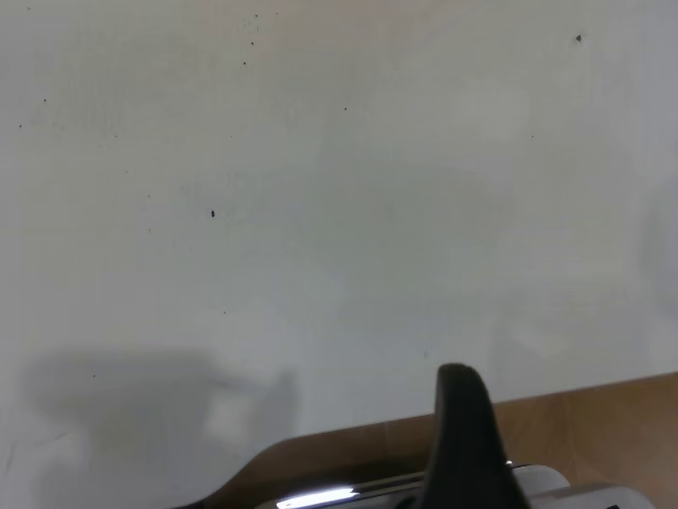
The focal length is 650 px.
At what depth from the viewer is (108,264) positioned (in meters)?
0.350

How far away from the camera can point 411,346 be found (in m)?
0.394

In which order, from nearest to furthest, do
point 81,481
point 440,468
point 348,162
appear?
point 440,468 → point 81,481 → point 348,162

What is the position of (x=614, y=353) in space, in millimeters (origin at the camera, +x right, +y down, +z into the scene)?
(179, 61, 436)

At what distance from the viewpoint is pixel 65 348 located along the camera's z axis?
1.109 feet

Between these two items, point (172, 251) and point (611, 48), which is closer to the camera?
point (172, 251)

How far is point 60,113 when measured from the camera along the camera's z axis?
355 mm

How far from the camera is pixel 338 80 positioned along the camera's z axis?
40.7cm

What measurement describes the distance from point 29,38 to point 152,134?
81mm

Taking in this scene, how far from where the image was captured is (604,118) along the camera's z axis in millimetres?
461

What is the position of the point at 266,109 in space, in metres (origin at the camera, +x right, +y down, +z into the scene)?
(-0.048, -0.092, 0.390)

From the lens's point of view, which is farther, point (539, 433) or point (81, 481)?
point (539, 433)

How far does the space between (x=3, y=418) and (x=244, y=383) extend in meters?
0.119

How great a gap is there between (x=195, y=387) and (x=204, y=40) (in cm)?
20.1

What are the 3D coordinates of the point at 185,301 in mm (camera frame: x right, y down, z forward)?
(-88, 22, 359)

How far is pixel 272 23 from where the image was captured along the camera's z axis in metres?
0.400

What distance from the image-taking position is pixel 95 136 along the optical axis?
1.177 feet

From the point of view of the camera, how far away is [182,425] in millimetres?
349

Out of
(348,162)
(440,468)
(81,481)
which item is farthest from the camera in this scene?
(348,162)

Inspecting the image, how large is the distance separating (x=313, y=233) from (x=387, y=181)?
0.060m

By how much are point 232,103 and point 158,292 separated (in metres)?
0.119

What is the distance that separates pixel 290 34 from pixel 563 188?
0.206 m
